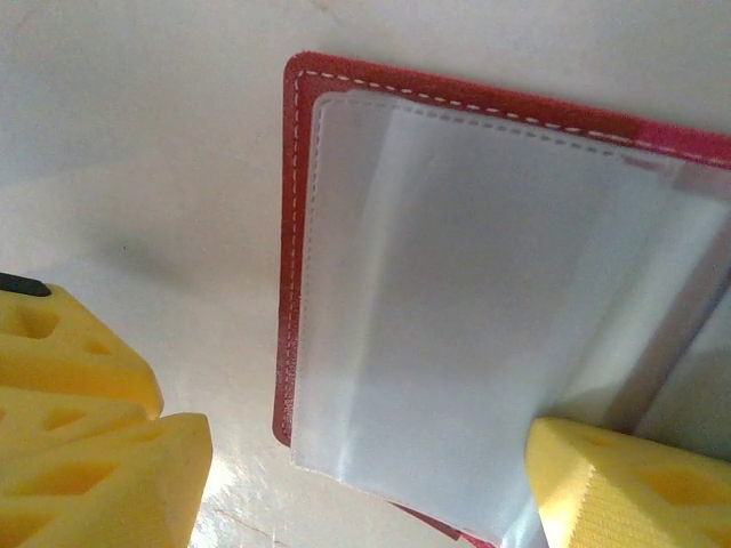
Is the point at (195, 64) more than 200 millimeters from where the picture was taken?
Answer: no
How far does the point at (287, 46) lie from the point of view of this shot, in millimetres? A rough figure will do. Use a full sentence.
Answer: The scene depth at the point at (287, 46) is 89 millimeters.
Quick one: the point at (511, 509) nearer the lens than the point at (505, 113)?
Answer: no
